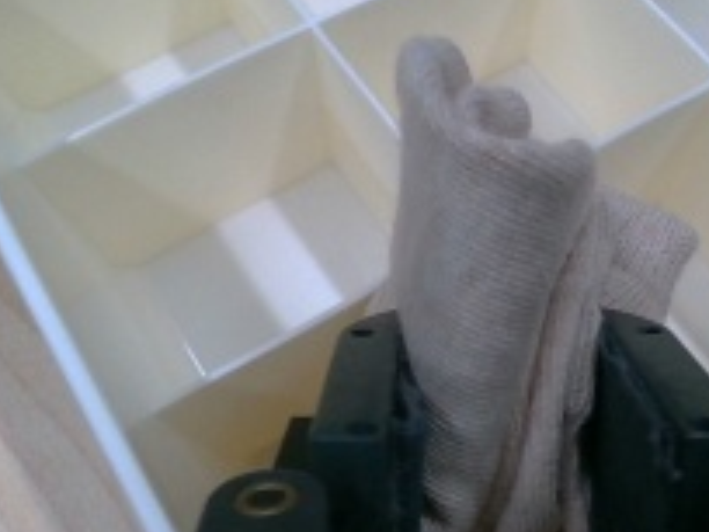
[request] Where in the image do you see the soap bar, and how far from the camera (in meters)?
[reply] not in this picture
[request] Find the depth of the soft beige sock at x=519, y=335.
[reply] approximately 0.08 meters
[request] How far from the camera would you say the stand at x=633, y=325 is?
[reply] stand not visible
[request] How far is it from the spot at x=582, y=509 over to the spot at x=620, y=328?
[reply] approximately 0.02 meters
